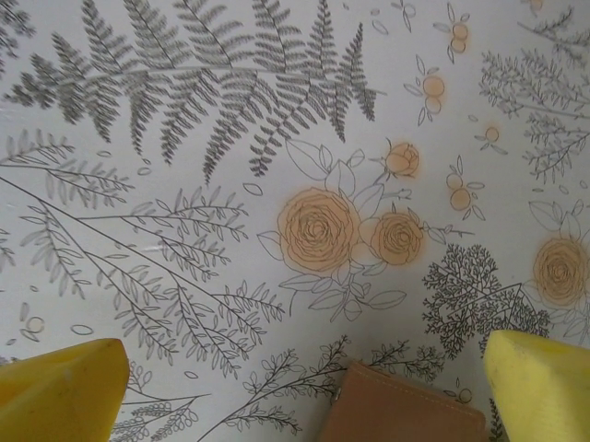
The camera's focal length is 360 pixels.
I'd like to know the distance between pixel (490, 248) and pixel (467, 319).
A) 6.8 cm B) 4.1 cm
B
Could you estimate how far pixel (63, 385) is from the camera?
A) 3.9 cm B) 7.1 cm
B
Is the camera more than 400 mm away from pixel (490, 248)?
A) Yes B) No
B
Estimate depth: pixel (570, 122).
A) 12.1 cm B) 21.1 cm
B
